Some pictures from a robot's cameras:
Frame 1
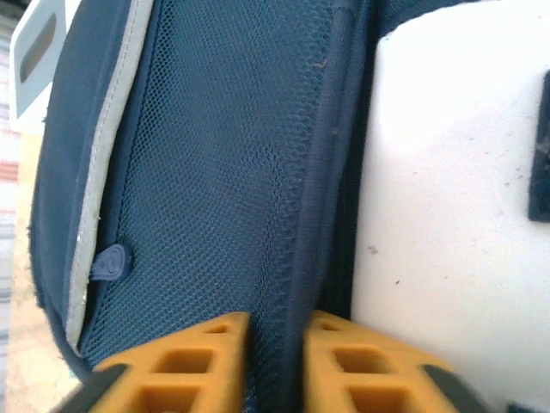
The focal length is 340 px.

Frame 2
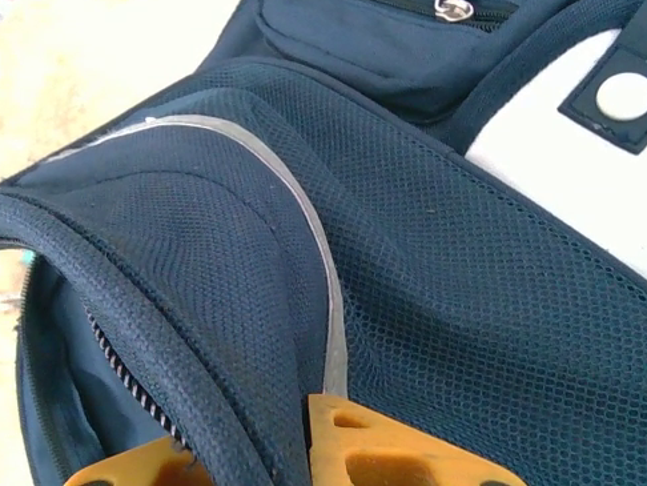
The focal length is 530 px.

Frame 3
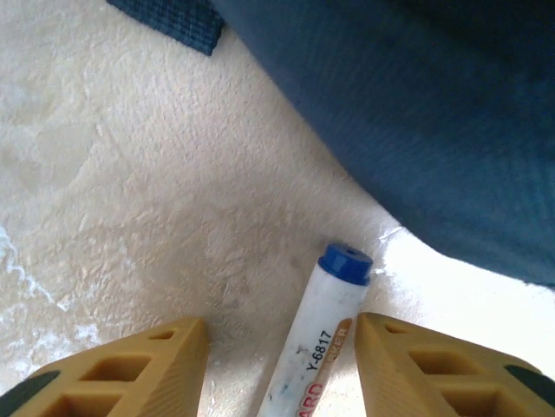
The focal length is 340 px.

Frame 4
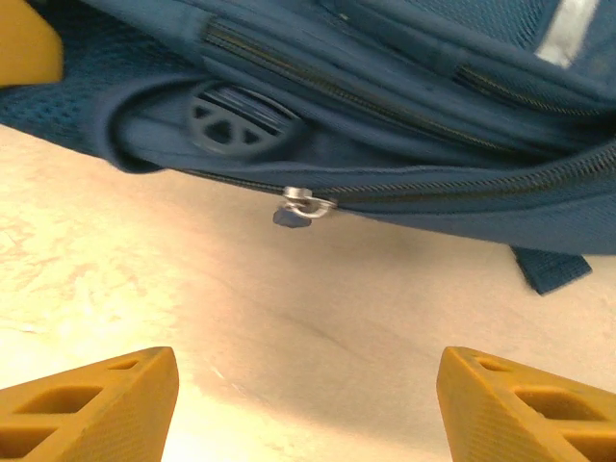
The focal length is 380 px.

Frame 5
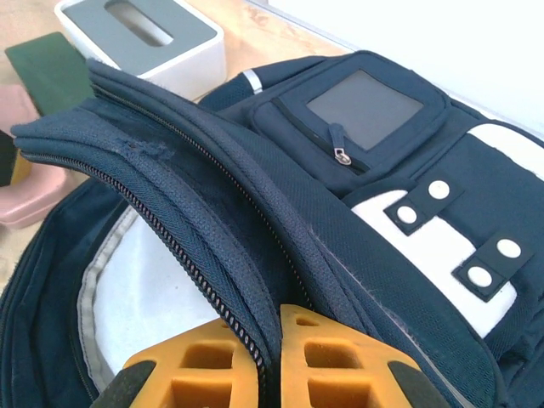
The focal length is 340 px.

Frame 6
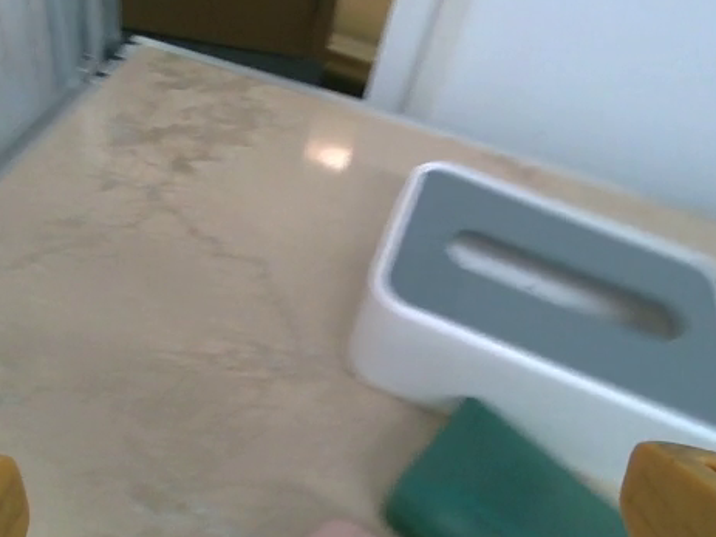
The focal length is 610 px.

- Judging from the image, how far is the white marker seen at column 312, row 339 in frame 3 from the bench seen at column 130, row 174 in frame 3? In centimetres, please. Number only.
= 6.2
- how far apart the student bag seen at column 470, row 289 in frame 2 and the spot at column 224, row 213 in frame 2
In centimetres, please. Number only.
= 8.5
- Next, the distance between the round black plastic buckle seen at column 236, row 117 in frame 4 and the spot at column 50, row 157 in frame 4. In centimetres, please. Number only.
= 10.6
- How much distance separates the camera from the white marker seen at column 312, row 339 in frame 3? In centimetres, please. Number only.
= 8.6
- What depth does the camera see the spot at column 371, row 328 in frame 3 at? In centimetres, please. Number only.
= 8.0
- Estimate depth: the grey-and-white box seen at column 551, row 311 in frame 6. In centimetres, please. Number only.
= 29.0
